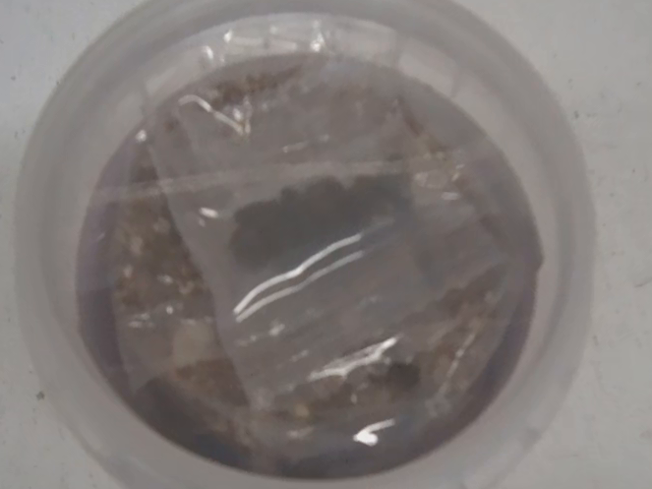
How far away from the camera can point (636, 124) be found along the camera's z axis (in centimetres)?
17.3

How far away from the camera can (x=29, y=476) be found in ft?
0.40

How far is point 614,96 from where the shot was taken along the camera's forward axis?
0.18m

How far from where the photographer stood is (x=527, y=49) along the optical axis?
18.1cm
